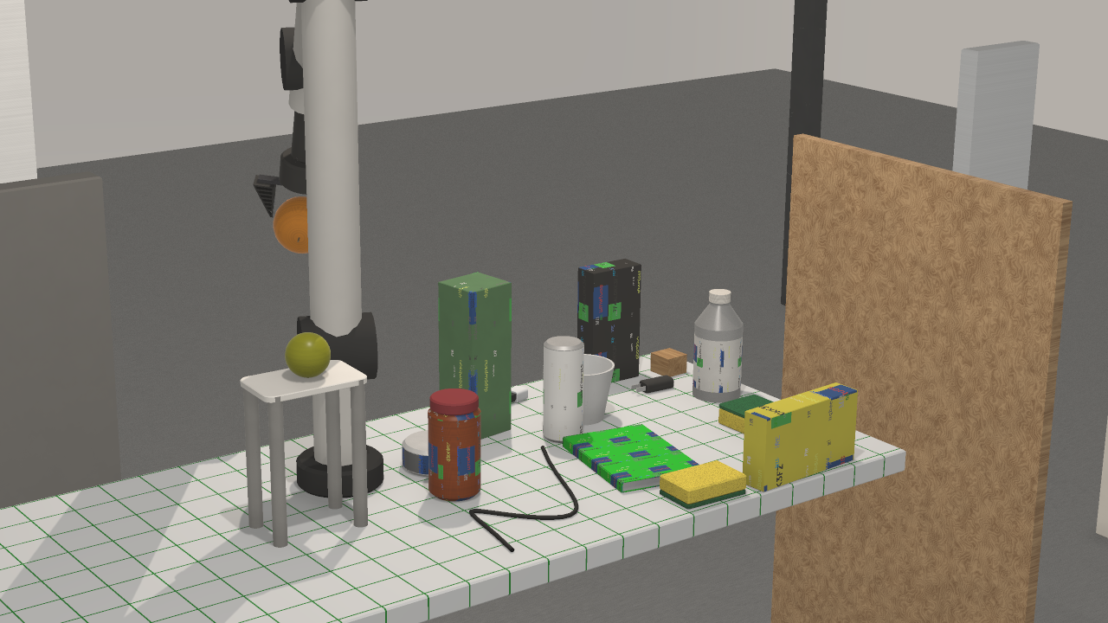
Checking pixel x=756, y=352 against the block at x=668, y=362, the one with less depth is the block at x=668, y=362.
Checking the jar at x=454, y=445 against the bottle at x=718, y=350, the one with less depth is the jar.
Checking pixel x=686, y=350 against pixel x=324, y=118, the one with less depth is pixel x=324, y=118.
Checking pixel x=755, y=272 against pixel x=521, y=606, the one with less depth is pixel x=521, y=606.
Checking pixel x=559, y=407 against pixel x=26, y=259, the one with less depth is pixel x=559, y=407.
Measured point to point, the block at x=668, y=362 and the jar at x=454, y=445 are 0.55 m apart.
Taking depth into account, pixel x=324, y=118 and the bottle at x=718, y=350 are 0.72 m apart.
